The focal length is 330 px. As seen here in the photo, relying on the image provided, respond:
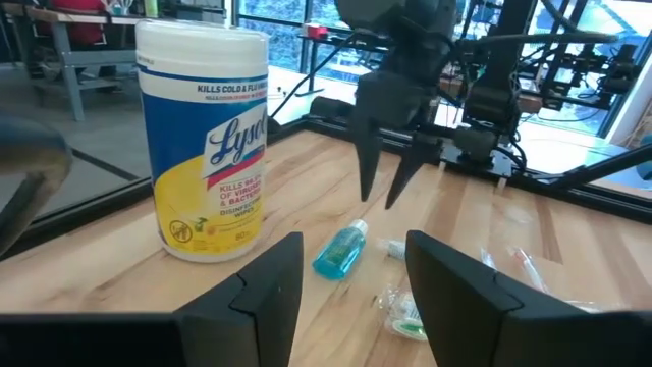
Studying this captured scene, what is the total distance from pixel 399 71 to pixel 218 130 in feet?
0.559

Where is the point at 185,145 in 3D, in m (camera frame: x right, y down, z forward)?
(-0.116, -0.034, 0.267)

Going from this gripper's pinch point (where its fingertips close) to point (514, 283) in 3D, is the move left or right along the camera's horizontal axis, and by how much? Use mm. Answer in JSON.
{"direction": "right", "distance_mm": 30}

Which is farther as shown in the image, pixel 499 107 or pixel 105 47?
pixel 105 47

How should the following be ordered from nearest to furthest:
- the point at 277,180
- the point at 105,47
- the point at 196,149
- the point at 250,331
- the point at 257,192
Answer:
the point at 250,331
the point at 196,149
the point at 257,192
the point at 277,180
the point at 105,47

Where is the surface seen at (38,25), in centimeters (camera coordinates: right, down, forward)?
(-268.7, -148.7, 303.0)

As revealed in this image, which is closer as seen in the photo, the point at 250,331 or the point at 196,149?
the point at 250,331

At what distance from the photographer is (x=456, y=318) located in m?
0.074

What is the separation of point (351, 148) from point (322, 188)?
201 mm

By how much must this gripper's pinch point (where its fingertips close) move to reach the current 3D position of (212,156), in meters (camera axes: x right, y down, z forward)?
(-0.106, -0.044, 0.165)

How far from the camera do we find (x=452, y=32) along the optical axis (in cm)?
30.6

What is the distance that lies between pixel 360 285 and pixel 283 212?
15.1 cm

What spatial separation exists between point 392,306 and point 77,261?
0.985 feet

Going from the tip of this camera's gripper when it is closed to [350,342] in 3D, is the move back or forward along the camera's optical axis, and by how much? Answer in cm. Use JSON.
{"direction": "forward", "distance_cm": 15.9}

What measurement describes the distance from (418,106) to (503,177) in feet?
1.298

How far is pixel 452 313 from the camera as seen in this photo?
7.6cm

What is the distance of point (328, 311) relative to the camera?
29.3 cm

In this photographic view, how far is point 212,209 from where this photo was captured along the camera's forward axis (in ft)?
0.974

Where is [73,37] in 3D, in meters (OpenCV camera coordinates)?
(-2.277, -1.337, 2.922)

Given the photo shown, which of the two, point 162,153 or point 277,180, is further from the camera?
point 277,180

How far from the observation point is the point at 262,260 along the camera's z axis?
3.20 inches

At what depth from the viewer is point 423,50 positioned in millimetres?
299

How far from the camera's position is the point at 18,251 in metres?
0.309

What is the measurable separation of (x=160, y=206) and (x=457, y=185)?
0.467 metres

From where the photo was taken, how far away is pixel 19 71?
3.807 meters

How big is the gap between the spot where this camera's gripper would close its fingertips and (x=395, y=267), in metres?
0.265

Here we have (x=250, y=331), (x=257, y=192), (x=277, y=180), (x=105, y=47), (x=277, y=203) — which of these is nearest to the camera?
(x=250, y=331)
